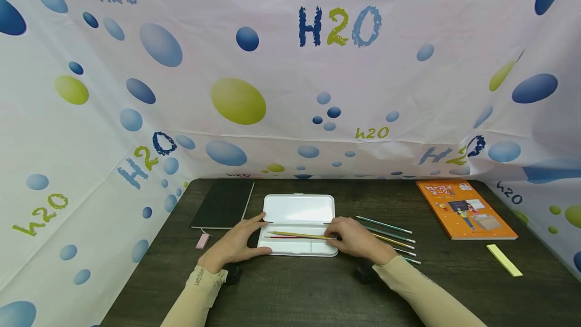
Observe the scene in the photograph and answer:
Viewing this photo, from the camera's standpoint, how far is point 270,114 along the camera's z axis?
0.48 meters

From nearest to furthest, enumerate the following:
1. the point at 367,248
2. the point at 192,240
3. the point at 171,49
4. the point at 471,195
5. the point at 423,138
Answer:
the point at 171,49, the point at 367,248, the point at 423,138, the point at 192,240, the point at 471,195

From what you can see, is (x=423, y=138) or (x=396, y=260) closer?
(x=396, y=260)

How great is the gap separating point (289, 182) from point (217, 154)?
0.26 meters

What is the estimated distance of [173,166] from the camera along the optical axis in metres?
0.68

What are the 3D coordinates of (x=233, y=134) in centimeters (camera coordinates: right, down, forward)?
(-15.1, -8.3, 55.3)

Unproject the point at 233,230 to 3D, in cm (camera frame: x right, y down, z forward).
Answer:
(-13.9, 17.9, 51.3)

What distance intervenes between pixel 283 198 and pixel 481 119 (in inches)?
20.96

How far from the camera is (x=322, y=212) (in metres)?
0.60

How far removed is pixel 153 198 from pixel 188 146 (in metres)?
0.18

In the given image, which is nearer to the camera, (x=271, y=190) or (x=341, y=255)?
(x=341, y=255)

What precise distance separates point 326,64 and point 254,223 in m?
0.42

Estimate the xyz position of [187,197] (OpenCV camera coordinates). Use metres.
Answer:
(-0.341, 0.125, 0.701)

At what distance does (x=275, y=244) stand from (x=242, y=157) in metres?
0.28

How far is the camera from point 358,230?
46.8 cm

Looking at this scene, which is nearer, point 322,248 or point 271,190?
point 322,248

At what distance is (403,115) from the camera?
0.46 meters

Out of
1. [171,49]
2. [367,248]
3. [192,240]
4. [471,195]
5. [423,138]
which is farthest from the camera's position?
[471,195]

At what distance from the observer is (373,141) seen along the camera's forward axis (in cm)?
52.4

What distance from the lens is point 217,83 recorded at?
1.442 feet

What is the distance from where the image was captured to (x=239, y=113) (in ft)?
1.61

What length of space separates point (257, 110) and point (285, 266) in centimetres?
41.2

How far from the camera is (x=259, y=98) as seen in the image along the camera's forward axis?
1.476ft
